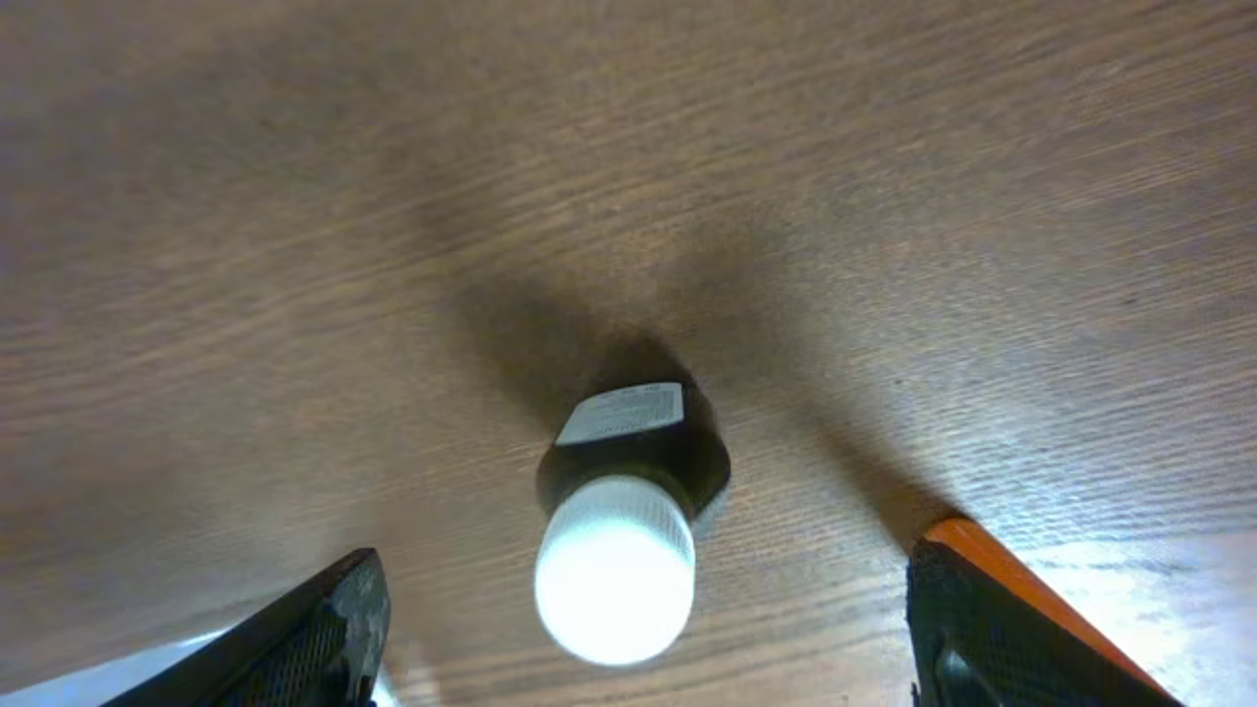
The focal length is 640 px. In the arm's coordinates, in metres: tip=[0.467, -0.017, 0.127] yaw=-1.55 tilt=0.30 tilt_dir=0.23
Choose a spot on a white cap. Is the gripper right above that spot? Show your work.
White cap: at (617, 546)
Spot straight below the gripper: (630, 525)
Offset right in the image: about -0.002 m
Offset up in the image: about -0.003 m
Image right, in the arm's axes = (cos(yaw), sin(yaw)) = (cos(-1.55), sin(-1.55)) = (0.021, -1.000)
Image up, in the arm's axes = (-sin(yaw), cos(yaw)) = (1.000, 0.021)
Move = offset right * image right + offset up * image up = -0.002 * (0.021, -1.000) + (-0.003) * (1.000, 0.021) = (-0.003, 0.002) m
Goal = tip + move = (0.467, -0.017) + (-0.003, 0.002) = (0.464, -0.015) m
Distance to move = sqrt((-0.003)^2 + 0.002^2) = 0.004 m
Lined up (within 0.02 m)? 0.004 < 0.02, so yes
